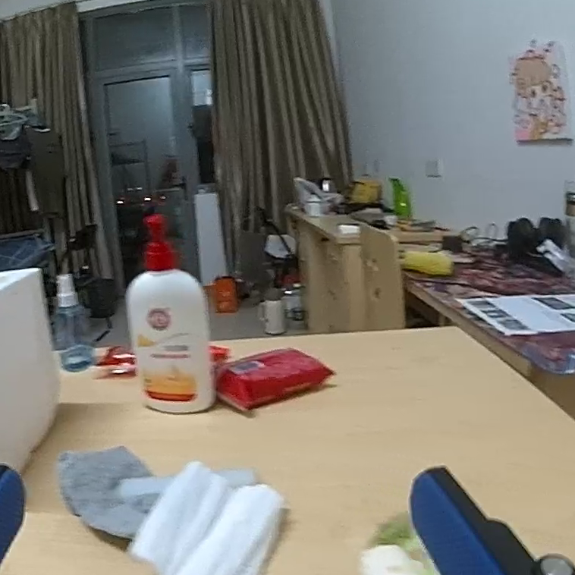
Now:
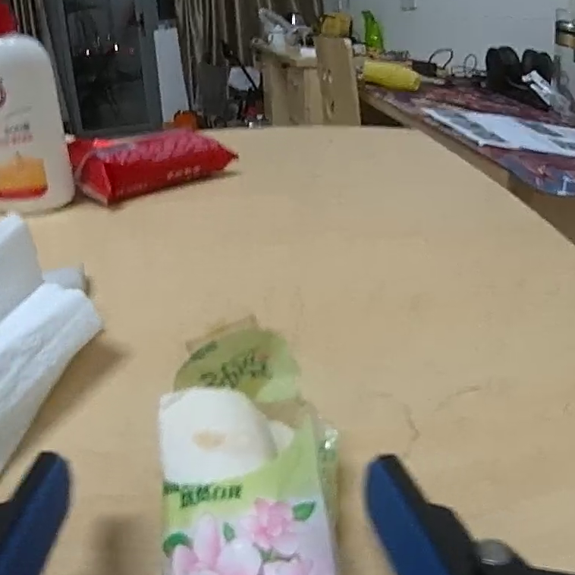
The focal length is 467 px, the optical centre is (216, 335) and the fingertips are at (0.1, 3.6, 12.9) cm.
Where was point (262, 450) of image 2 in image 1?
[416, 571]
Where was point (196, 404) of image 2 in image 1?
[382, 553]
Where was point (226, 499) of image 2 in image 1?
out of view
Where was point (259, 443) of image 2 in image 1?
[414, 568]
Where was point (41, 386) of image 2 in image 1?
[260, 544]
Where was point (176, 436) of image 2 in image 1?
[376, 568]
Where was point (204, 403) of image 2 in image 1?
[386, 552]
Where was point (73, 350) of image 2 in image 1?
[275, 527]
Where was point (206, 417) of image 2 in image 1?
[389, 559]
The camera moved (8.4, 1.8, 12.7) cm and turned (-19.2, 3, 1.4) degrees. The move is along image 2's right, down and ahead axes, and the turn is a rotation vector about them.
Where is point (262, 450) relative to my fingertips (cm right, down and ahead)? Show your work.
In image 1: (416, 571)
Lens distortion: too large to triangulate
Estimated depth ≈ 11.3 cm
Right of the camera = (x − centre x) × depth ÷ focal length = (262 − 216) × 11.3 ÷ 467 = 1.1 cm
Down from the camera = (y − centre y) × depth ÷ focal length = (450 − 335) × 11.3 ÷ 467 = 2.8 cm
Offset = (right, down, depth) − fingertips = (1.1, 2.8, 11.3) − (0.1, 3.6, 12.9) = (1.0, -0.8, -1.6) cm
Is that point where the fingertips would close? maybe
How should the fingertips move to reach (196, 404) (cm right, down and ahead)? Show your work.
In image 1: (382, 553)
Lens distortion: too large to triangulate
Estimated depth ≈ 12.3 cm
Right of the camera = (x − centre x) × depth ÷ focal length = (196 − 216) × 12.3 ÷ 467 = -0.5 cm
Down from the camera = (y − centre y) × depth ÷ focal length = (404 − 335) × 12.3 ÷ 467 = 1.8 cm
Offset = (right, down, depth) − fingertips = (-0.5, 1.8, 12.3) − (0.1, 3.6, 12.9) = (-0.6, -1.8, -0.6) cm
Is that point where the fingertips would close? no
